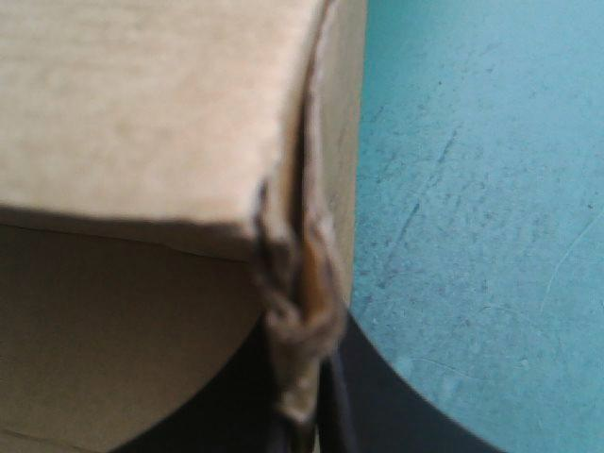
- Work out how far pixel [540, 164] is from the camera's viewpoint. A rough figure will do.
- About 26 cm from the camera.
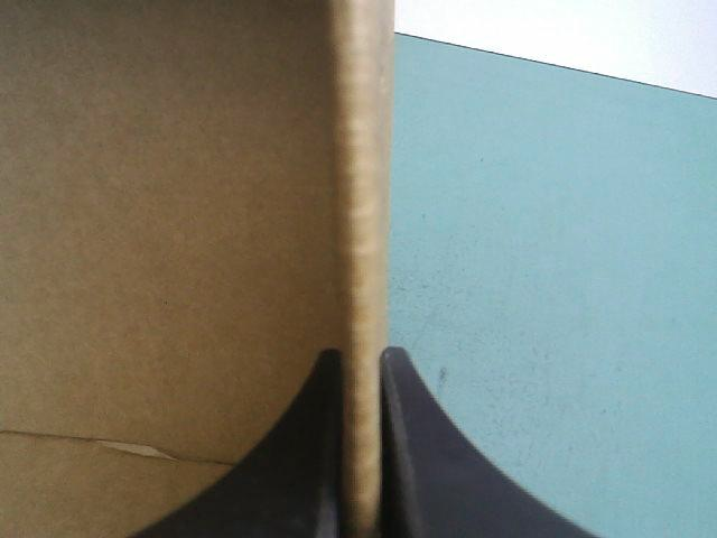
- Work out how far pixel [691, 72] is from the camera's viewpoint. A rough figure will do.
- About 59 cm from the camera.
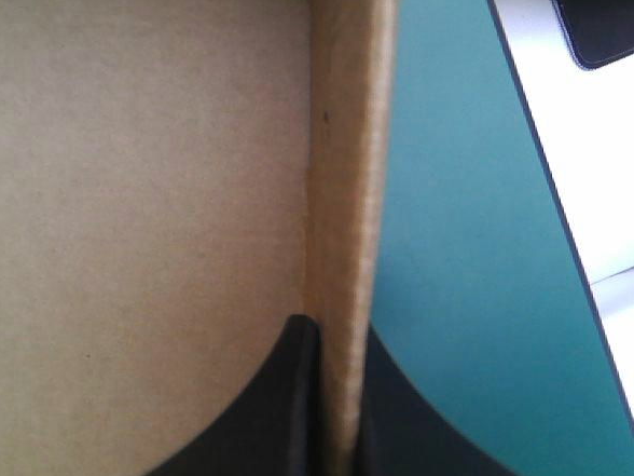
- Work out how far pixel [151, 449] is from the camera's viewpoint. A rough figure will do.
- About 16 cm from the camera.
